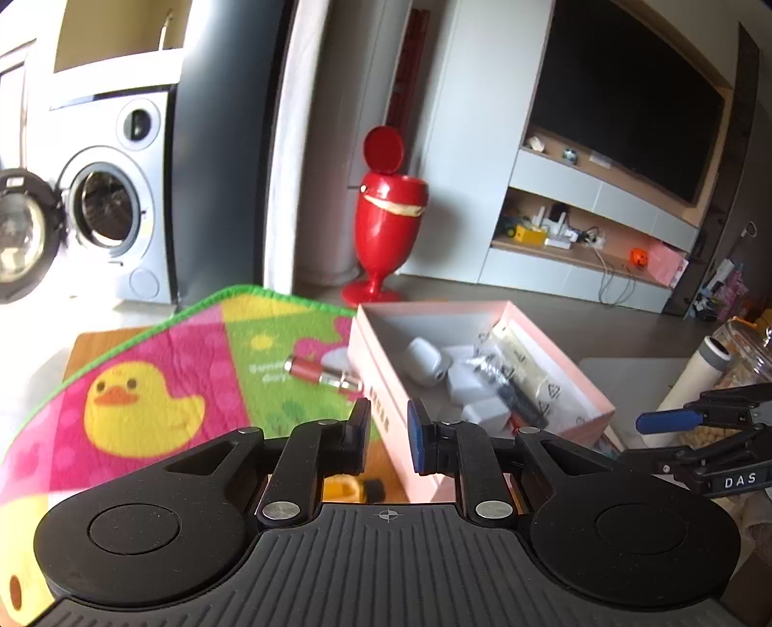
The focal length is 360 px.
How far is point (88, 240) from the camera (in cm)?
103.0
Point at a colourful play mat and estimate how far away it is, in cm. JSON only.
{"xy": [159, 367], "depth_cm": 30.7}
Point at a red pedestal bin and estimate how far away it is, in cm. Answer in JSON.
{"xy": [386, 217], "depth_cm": 119.9}
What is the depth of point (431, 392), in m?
0.353
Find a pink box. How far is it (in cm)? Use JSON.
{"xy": [569, 381], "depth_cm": 33.8}
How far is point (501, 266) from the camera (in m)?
1.868
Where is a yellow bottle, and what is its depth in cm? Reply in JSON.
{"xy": [352, 490], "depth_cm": 23.2}
